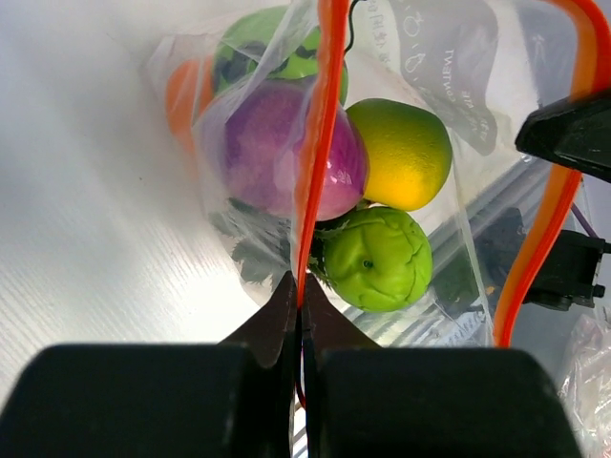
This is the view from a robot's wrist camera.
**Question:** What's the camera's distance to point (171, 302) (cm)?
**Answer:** 31.6

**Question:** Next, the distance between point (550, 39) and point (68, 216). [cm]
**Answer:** 69.6

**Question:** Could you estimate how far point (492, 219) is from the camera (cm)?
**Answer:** 53.3

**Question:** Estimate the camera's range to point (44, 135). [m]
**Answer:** 0.263

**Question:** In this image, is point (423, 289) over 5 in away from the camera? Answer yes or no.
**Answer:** yes

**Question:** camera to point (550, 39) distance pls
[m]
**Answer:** 0.574

